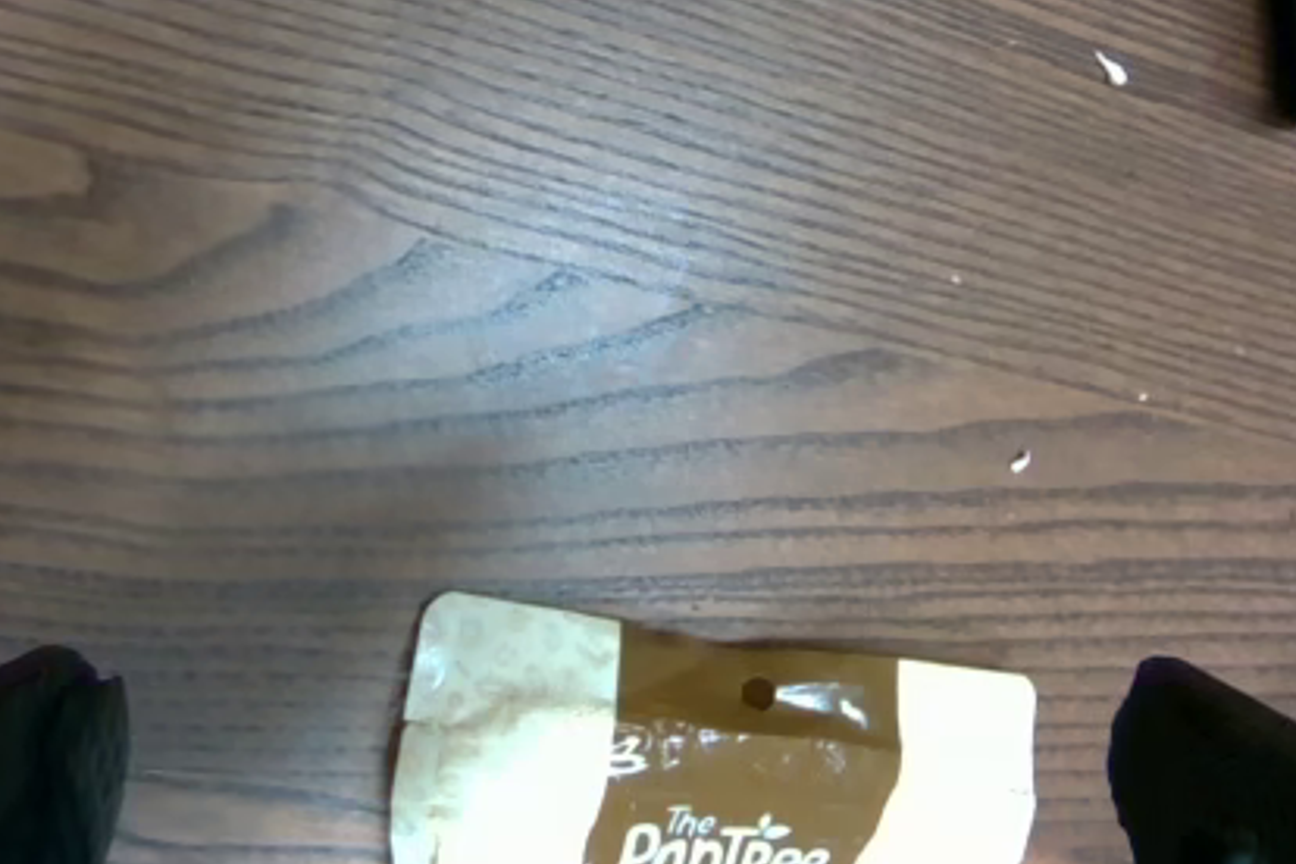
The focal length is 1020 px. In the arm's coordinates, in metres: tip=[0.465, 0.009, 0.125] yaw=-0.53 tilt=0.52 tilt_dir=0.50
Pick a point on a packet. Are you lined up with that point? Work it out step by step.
Packet: at (640, 768)
Spot straight below the gripper: (419, 498)
Error right in the image ≈ 0.045 m
Error up in the image ≈ -0.057 m
Image right, in the arm's axes = (cos(yaw), sin(yaw)) = (cos(-0.53), sin(-0.53)) = (0.863, -0.506)
Image up, in the arm's axes = (-sin(yaw), cos(yaw)) = (0.506, 0.863)
Move = error right × image right + error up × image up = 0.045 × (0.863, -0.506) + (-0.057) × (0.506, 0.863) = (0.010, -0.072) m
New position = tip + move = (0.465, 0.009) + (0.010, -0.072) = (0.475, -0.063) m
Length of the move = √(0.010² + (-0.072)²) = 0.073 m
Lined up (within 0.02 m)? 0.073 ≥ 0.02, so no
